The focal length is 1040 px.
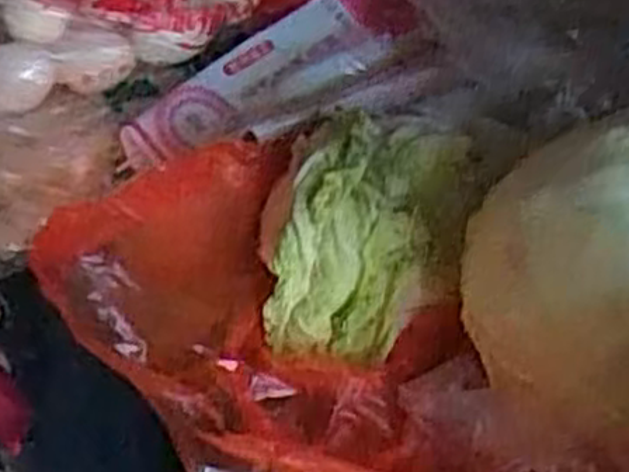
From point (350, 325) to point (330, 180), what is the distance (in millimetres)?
70

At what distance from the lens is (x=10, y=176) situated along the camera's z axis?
0.60 metres

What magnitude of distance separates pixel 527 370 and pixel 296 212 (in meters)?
0.13

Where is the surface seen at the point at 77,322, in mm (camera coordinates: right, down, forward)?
(-100, 36, 437)

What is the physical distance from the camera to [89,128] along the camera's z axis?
631 millimetres

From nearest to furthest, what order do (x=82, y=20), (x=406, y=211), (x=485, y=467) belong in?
(x=485, y=467) < (x=406, y=211) < (x=82, y=20)

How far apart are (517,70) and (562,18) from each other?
0.04 metres

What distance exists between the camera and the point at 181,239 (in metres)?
0.50

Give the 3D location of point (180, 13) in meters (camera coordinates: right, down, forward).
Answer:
(-0.083, -0.138, 0.644)

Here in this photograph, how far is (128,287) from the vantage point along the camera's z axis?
1.453 feet

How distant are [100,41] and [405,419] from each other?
319 millimetres

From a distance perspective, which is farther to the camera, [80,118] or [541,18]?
[80,118]

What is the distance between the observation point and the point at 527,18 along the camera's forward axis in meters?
0.58

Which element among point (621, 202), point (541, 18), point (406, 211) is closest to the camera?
point (621, 202)

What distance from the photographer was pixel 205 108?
644 millimetres

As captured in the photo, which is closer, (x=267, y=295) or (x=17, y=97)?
(x=267, y=295)

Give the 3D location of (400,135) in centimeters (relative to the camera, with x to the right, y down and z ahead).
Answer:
(4.2, -4.9, 51.2)

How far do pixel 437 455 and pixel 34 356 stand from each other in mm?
388

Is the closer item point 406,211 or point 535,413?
point 535,413

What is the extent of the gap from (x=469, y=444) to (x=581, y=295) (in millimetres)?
85

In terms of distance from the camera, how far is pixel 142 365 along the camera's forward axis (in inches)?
17.32

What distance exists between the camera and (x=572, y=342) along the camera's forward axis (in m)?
0.42

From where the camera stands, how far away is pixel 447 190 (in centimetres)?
50.5
